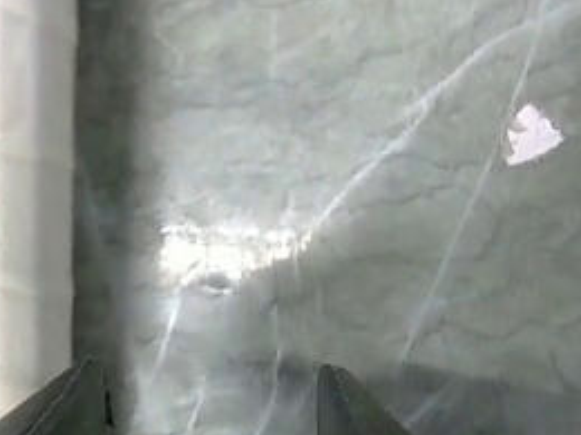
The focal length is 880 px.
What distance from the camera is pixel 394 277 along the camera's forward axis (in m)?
0.156

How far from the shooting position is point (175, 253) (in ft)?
0.562

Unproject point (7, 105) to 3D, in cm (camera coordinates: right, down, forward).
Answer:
(-4.9, -1.9, 14.9)

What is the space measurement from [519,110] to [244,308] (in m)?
0.062

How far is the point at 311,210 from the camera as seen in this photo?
6.29 inches

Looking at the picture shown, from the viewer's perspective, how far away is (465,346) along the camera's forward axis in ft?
0.502

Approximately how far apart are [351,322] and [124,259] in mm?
49

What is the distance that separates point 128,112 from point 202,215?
0.081 feet

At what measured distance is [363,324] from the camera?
159 millimetres

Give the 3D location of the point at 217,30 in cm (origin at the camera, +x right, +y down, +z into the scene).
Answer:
(-1.3, -3.4, 16.1)

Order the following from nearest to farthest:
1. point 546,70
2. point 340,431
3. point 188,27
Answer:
point 340,431, point 546,70, point 188,27

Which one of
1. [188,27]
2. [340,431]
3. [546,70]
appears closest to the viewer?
[340,431]

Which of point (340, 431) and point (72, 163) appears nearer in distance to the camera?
point (340, 431)

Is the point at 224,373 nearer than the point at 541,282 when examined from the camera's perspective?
No

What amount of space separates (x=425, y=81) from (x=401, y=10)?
0.012 metres

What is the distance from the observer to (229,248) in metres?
0.167

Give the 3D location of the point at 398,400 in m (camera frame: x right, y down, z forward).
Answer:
(0.020, 0.033, 0.159)

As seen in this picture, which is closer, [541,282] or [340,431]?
[340,431]

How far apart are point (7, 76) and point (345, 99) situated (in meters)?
0.058

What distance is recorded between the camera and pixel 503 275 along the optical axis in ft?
0.488

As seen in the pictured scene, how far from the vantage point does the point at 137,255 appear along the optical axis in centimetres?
17.5

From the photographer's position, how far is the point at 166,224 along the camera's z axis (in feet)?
0.562

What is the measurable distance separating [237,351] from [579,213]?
0.068 meters
